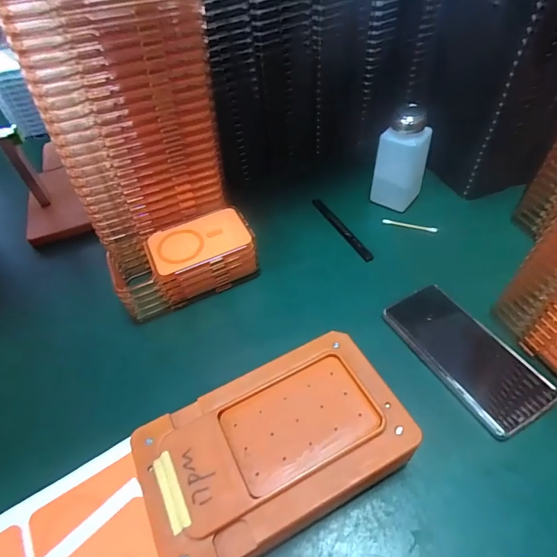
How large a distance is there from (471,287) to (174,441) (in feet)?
1.244

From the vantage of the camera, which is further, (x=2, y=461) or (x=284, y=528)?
(x=2, y=461)

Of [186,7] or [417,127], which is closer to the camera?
[186,7]

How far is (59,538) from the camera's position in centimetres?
31.1

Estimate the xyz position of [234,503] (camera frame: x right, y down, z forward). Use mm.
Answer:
(-30, 154, 261)

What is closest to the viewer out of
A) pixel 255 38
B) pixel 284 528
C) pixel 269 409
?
pixel 284 528

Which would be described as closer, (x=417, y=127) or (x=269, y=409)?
(x=269, y=409)

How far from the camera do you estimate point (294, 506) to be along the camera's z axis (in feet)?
0.855

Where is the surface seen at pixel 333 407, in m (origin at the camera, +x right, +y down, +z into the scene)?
(0.043, 0.101, 0.301)

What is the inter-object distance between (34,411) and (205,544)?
0.264 meters

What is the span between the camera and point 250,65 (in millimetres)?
491

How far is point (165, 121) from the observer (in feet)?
1.315

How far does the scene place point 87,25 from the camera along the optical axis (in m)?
0.332

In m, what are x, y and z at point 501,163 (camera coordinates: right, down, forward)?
(0.289, -0.149, 0.506)

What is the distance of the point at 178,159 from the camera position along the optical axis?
437mm

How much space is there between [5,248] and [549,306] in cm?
78.3

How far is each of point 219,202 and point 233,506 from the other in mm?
347

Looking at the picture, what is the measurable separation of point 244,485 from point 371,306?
28.4 cm

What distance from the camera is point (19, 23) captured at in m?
0.320

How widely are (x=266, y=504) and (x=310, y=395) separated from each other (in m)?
0.084

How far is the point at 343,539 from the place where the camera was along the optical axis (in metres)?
0.300

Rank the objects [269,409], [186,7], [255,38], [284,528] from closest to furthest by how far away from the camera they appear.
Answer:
[284,528]
[269,409]
[186,7]
[255,38]

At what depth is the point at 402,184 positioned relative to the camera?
1.735 feet
